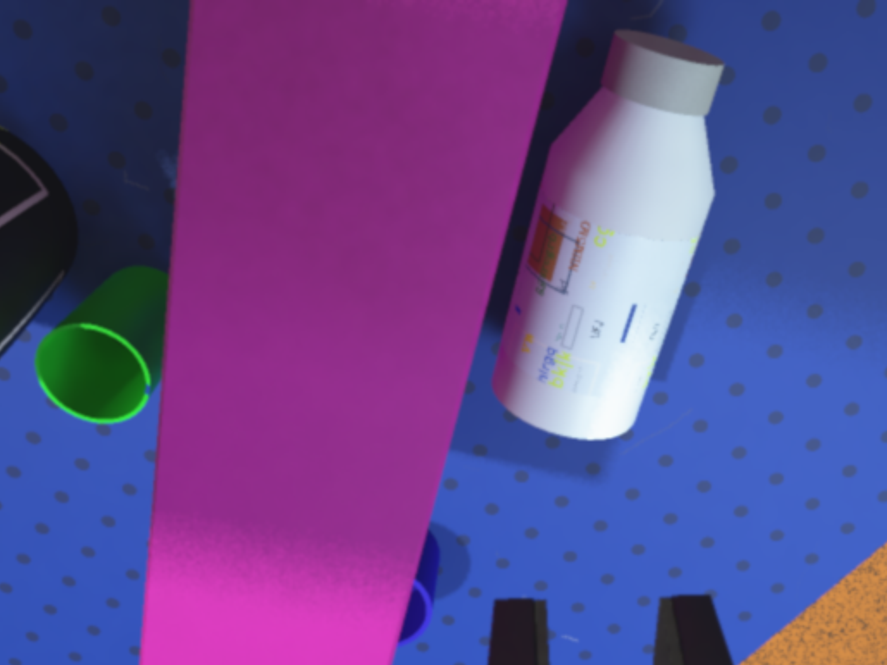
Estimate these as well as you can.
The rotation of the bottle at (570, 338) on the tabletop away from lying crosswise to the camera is 79 deg.
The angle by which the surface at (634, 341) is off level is 30 deg.
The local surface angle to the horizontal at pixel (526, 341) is 50 deg.
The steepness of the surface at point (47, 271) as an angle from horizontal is 85 deg.
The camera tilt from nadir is 27 deg.
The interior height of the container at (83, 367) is 4.0 cm.
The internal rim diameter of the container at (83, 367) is 3.1 cm.
